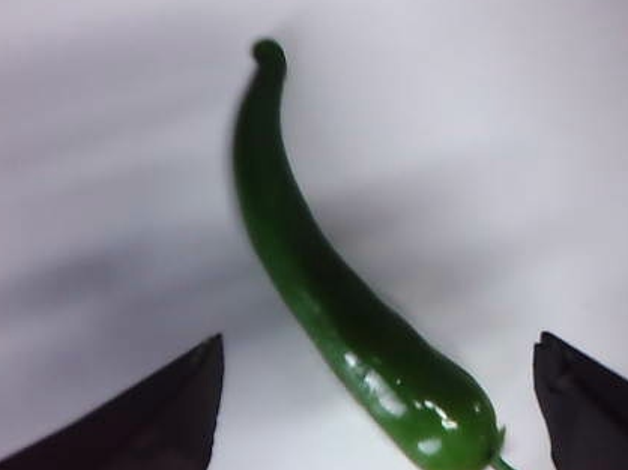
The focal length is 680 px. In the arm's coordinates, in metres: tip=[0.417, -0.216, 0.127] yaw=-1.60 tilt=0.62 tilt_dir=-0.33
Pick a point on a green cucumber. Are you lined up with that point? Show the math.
Green cucumber: pixel (341, 287)
Spot straight below the gripper: (324, 368)
Offset right in the image ≈ 0.004 m
Offset up in the image ≈ 0.025 m
Image right, in the arm's axes = (cos(yaw), sin(yaw)) = (cos(-1.60), sin(-1.60)) = (-0.029, -1.000)
Image up, in the arm's axes = (-sin(yaw), cos(yaw)) = (1.000, -0.029)
Move = offset right * image right + offset up * image up = 0.004 * (-0.029, -1.000) + 0.025 * (1.000, -0.029) = (0.025, -0.005) m
New position = tip + move = (0.417, -0.216) + (0.025, -0.005) = (0.442, -0.221) m
Distance to move = sqrt(0.025^2 + (-0.005)^2) = 0.025 m
Lined up (within 0.02 m)? 0.025 >= 0.02, so no
